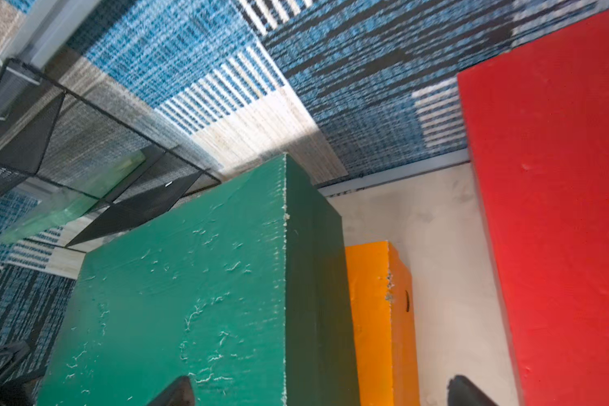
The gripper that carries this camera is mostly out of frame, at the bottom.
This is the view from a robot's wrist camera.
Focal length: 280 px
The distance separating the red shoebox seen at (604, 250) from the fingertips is 23.9 cm.
